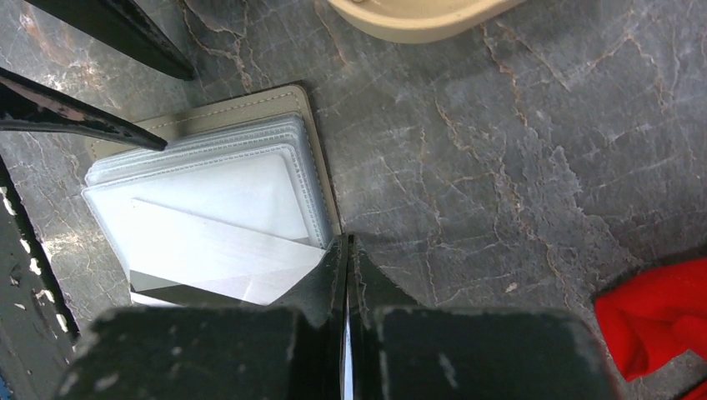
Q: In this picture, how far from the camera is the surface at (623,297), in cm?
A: ~13.2 cm
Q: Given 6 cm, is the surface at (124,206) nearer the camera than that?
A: no
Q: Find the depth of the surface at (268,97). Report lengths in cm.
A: ~14.5 cm
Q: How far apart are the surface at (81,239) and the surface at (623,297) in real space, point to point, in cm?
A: ~24.0 cm
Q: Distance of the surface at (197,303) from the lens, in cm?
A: ~16.2 cm
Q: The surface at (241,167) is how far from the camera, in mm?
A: ~139 mm
